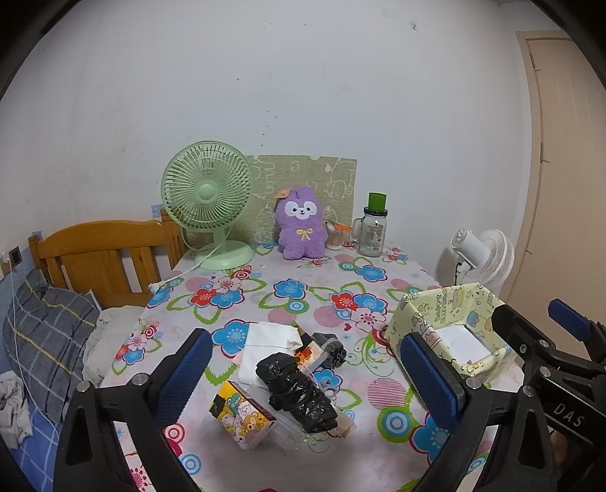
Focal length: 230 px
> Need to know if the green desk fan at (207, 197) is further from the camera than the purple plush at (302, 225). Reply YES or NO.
NO.
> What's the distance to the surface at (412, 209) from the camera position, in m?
Approx. 0.785 metres.
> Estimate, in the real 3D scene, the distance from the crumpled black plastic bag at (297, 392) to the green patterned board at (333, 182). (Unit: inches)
Approx. 25.0 inches.
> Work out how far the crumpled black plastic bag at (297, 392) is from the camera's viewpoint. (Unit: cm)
Approx. 22.7 centimetres.
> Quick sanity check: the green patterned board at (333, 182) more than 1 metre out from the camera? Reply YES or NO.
NO.
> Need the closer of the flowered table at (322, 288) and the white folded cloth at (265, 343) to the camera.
The white folded cloth.
